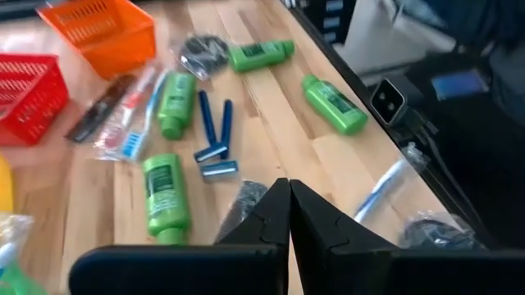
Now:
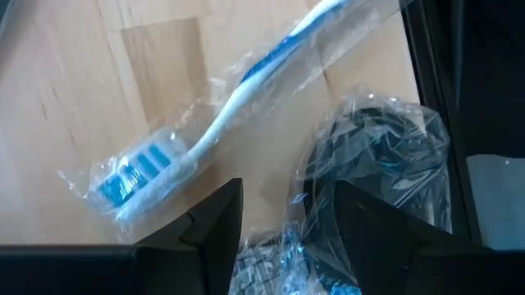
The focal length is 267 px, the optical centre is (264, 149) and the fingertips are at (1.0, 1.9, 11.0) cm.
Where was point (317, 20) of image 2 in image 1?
[383, 185]
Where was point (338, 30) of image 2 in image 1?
[392, 188]
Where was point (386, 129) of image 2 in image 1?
[435, 226]
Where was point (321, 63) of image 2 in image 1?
[389, 203]
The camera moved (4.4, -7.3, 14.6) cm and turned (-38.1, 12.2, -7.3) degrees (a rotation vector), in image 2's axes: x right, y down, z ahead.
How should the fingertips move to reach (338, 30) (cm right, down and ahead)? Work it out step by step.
In image 1: (392, 188)
Lens distortion: small, but there's too little parallax to triangulate reliably
Estimated depth ~ 12.2 cm
Right of the camera = (x - centre x) * depth / focal length = (338 - 264) * 12.2 / 267 = 3.4 cm
Down from the camera = (y - centre y) * depth / focal length = (30 - 149) * 12.2 / 267 = -5.4 cm
From the fingertips = (right, down, depth) - fingertips = (3.4, -5.4, 12.2) - (1.0, 1.9, 11.0) = (2.4, -7.3, 1.2) cm
Would closing now pinch that exact spot? no
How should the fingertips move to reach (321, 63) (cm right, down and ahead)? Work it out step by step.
In image 1: (389, 203)
Lens distortion: small, but there's too little parallax to triangulate reliably
Estimated depth ~ 12.2 cm
Right of the camera = (x - centre x) * depth / focal length = (321 - 264) * 12.2 / 267 = 2.6 cm
Down from the camera = (y - centre y) * depth / focal length = (63 - 149) * 12.2 / 267 = -3.9 cm
From the fingertips = (right, down, depth) - fingertips = (2.6, -3.9, 12.2) - (1.0, 1.9, 11.0) = (1.6, -5.8, 1.2) cm
Would closing now pinch that exact spot? no
